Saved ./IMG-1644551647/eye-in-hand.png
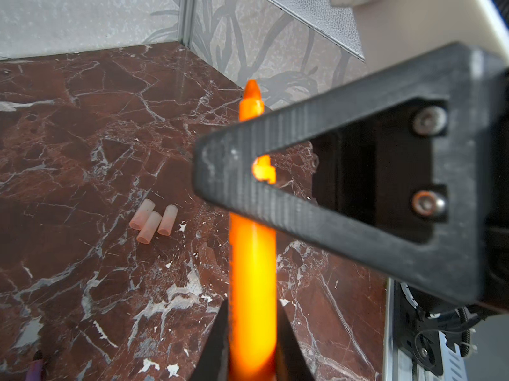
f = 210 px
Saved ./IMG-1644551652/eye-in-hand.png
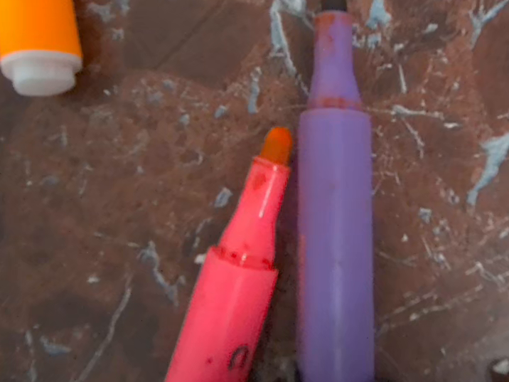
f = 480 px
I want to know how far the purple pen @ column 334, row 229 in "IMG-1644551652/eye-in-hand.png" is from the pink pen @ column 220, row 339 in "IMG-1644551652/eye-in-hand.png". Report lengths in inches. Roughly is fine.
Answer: 1 inch
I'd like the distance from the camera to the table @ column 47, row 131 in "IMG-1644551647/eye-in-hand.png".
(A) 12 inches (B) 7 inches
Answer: (A) 12 inches
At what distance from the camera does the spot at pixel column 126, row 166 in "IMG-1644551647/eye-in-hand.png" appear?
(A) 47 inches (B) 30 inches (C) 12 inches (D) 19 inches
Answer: (C) 12 inches
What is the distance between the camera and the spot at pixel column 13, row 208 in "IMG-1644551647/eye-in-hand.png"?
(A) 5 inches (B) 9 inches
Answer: (B) 9 inches
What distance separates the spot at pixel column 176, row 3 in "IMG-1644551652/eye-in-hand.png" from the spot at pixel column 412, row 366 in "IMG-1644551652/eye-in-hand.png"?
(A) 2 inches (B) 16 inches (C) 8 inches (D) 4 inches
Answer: (D) 4 inches
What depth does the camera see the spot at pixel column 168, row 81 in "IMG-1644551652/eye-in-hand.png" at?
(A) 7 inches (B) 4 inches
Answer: (B) 4 inches
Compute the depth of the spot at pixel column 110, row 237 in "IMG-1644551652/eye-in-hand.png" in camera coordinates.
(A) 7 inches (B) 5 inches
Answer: (B) 5 inches
